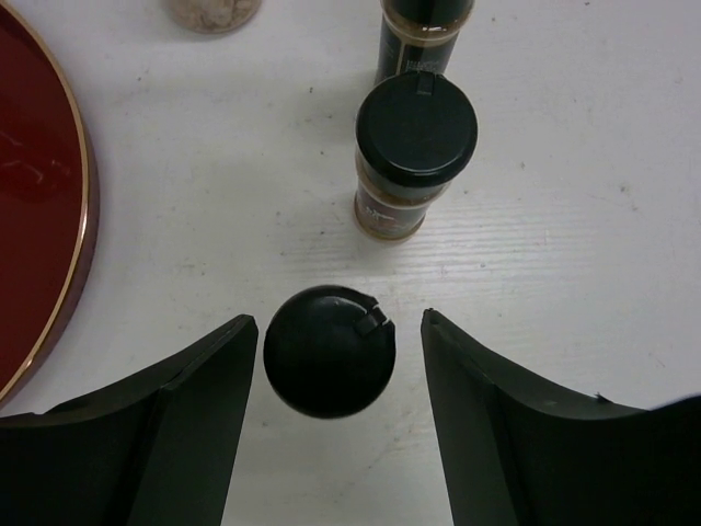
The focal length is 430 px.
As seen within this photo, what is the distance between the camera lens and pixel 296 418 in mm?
228

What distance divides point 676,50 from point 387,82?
23.5 cm

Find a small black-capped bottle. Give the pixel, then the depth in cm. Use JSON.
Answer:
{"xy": [330, 355], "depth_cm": 13.0}

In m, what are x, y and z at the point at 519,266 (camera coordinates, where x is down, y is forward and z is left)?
(0.000, 0.242, -0.094)

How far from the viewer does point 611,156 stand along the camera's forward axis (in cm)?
25.3

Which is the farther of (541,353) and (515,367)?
(541,353)

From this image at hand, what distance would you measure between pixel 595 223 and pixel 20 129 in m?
0.335

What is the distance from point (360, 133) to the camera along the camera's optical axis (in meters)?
0.144

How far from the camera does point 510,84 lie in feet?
0.850

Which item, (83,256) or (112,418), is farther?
(83,256)

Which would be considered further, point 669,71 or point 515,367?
point 669,71

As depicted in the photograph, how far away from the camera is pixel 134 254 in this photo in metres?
0.239

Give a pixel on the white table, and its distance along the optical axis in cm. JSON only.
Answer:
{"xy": [548, 275], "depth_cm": 24.2}

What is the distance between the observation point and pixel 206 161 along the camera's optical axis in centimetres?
24.8

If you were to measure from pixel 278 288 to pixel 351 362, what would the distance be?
0.117 meters

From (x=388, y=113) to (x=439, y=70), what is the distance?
9.4 cm

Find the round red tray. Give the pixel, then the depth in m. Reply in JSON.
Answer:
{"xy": [55, 219], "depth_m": 0.235}

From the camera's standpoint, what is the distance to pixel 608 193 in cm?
25.0

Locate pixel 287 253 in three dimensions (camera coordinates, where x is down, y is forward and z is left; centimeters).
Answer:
(-0.7, 24.1, 3.6)

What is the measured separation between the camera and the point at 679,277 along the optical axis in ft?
0.796
